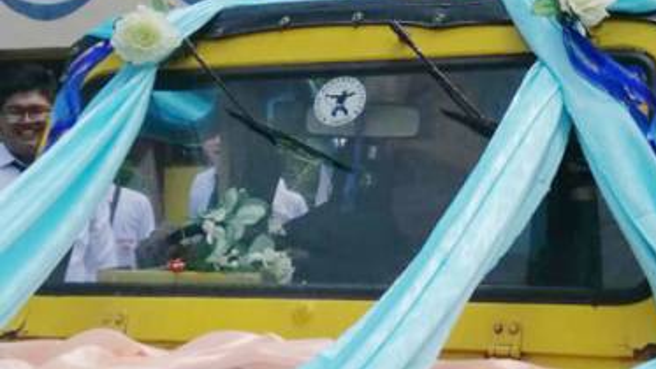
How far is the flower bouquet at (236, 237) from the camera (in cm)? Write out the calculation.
Edges: (181, 257), (292, 257)
True size ~ 23.3 cm
Apparent size = 292 - 181 = 111 px
Focal length ~ 1500 px
Distance = focal length * true size / apparent size = 1500 * 23.3 / 111 = 314.9 cm
